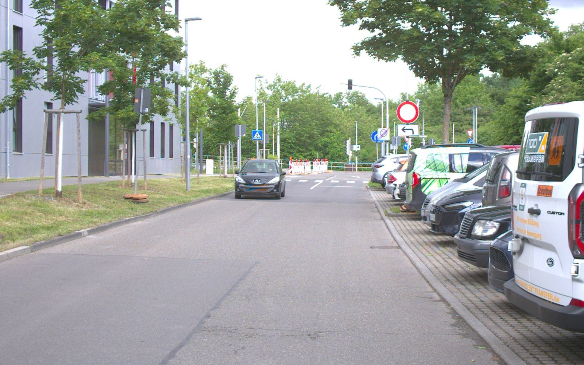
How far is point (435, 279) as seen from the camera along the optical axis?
13693 mm

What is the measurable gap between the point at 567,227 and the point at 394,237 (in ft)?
45.3

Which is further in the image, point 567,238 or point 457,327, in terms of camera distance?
point 457,327

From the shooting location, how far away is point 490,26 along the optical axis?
26711 millimetres

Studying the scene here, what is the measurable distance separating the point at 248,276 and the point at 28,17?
31023 mm

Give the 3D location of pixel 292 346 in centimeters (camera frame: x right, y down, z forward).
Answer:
(2, 140, 872)

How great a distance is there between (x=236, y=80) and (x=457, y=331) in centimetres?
4891

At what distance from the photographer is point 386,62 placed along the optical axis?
92.4ft

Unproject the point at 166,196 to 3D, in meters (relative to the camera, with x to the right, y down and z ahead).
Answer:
(-3.82, 0.55, 32.24)

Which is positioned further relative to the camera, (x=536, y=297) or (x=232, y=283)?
(x=232, y=283)

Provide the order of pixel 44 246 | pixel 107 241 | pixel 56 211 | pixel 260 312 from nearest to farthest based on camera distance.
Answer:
1. pixel 260 312
2. pixel 44 246
3. pixel 107 241
4. pixel 56 211

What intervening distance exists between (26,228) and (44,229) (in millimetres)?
288

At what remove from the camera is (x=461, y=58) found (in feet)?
92.2

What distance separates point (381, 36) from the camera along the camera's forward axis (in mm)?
28317

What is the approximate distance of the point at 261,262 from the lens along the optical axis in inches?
605

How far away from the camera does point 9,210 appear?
19.3 m

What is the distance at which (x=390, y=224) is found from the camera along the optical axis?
25046 millimetres

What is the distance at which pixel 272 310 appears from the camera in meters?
10.6

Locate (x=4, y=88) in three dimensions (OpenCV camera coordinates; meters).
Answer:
(-10.69, -3.37, 39.03)

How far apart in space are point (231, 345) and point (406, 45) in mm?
20720

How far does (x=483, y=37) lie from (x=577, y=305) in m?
20.5

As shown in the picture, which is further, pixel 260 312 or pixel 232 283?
pixel 232 283

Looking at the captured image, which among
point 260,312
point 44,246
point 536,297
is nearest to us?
point 536,297
